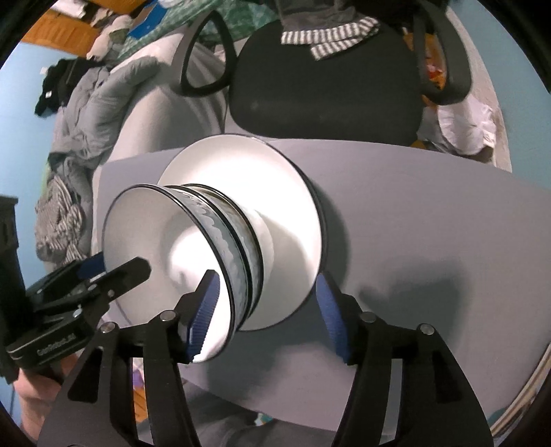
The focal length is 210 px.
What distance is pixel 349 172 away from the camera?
17.0 cm

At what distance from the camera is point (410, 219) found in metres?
0.15

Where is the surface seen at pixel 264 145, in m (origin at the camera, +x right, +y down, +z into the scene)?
(-0.002, -0.056, 0.144)

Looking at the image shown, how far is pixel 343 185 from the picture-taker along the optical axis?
17.3 cm

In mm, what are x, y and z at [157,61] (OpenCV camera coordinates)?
(-415, -611, 543)

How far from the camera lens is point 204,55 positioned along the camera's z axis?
72.8 cm

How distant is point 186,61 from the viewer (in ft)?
1.05

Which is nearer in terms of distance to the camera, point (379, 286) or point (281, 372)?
point (379, 286)

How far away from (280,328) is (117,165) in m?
0.37

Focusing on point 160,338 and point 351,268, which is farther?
point 351,268

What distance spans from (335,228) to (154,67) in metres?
0.84

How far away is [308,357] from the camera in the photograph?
194 mm

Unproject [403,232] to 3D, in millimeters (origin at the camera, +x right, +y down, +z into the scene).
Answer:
(116, 7, 156)

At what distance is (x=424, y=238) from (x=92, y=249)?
3.930 feet

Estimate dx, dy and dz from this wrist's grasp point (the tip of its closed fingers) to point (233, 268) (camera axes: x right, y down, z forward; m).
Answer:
(-0.017, -0.017, -0.037)

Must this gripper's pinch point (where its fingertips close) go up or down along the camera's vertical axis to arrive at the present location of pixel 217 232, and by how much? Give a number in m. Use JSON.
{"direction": "up", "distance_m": 0.033}

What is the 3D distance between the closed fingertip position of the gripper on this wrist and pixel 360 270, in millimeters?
91

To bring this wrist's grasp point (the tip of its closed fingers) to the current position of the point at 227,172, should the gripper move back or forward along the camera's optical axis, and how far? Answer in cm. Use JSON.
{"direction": "forward", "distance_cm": 4.1}

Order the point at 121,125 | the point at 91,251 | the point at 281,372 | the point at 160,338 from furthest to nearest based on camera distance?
the point at 91,251 → the point at 121,125 → the point at 281,372 → the point at 160,338

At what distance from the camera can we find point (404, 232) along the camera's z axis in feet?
0.51

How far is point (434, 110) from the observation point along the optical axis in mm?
408

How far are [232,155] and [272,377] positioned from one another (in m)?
0.25

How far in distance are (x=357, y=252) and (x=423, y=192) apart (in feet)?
0.26

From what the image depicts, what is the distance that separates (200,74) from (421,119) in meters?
0.88

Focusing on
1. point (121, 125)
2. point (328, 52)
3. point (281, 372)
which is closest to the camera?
point (281, 372)

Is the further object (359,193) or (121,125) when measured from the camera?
(121,125)

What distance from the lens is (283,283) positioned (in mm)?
147
